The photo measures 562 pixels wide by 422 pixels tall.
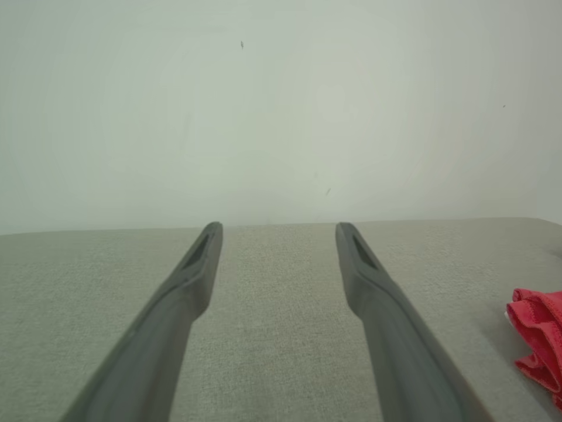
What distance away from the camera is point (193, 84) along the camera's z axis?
17.14 inches

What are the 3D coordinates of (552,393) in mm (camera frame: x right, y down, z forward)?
(192, 128, 184)

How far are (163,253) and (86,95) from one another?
0.281 metres

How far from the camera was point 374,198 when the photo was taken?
1.951 ft

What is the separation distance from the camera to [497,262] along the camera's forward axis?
0.347 m

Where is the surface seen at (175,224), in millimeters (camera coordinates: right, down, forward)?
(-192, 25, 511)

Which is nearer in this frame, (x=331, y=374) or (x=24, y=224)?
(x=331, y=374)

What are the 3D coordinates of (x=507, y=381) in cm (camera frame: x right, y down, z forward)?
(16.7, 12.6, 19.7)

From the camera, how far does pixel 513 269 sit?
0.335 m

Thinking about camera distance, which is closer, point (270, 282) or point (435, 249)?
point (270, 282)

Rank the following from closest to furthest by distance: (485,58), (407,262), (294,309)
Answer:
(294,309), (407,262), (485,58)

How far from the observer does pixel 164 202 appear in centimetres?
49.2

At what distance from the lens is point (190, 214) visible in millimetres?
512

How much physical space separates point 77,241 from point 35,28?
0.971ft

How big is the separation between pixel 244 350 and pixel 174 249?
163 millimetres

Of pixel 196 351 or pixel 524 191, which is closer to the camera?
pixel 196 351

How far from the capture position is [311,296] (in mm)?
260

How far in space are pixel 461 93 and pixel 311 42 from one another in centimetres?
31.9

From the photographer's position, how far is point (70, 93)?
399mm

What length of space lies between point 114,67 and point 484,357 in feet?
1.794

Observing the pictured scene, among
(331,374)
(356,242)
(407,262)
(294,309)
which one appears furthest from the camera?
(407,262)

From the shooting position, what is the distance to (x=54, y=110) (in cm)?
40.1

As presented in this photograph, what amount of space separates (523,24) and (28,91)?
84.4 centimetres
